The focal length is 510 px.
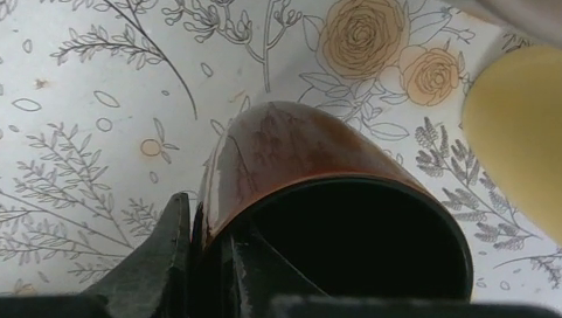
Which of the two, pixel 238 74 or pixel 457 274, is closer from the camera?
pixel 457 274

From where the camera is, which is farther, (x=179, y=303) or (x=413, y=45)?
(x=413, y=45)

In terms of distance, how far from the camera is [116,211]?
22.3 cm

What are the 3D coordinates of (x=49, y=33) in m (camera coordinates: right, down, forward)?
(-0.088, -0.048, 0.182)

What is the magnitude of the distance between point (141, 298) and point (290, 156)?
62 mm

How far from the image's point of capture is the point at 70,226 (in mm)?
220

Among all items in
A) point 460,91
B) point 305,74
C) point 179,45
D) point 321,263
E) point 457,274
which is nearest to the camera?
point 457,274

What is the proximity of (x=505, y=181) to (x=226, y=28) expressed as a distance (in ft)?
0.447

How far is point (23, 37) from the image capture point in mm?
179

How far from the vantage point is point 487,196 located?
0.282 metres

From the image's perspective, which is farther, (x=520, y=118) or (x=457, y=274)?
(x=520, y=118)

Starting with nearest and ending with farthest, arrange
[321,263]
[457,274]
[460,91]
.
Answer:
1. [457,274]
2. [321,263]
3. [460,91]

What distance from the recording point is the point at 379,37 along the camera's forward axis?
0.223 m

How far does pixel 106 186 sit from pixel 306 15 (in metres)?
0.113

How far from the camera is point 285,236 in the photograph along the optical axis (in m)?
0.170

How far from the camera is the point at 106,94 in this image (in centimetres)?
19.8

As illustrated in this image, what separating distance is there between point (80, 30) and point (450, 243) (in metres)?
0.147

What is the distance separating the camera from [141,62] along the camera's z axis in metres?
0.197

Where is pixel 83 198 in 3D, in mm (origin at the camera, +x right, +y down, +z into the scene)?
(-88, 18, 215)

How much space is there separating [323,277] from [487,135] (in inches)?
4.56

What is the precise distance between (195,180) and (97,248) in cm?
5.7

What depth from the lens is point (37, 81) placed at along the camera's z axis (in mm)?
188

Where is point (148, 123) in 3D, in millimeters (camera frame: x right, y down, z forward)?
(-56, -15, 209)
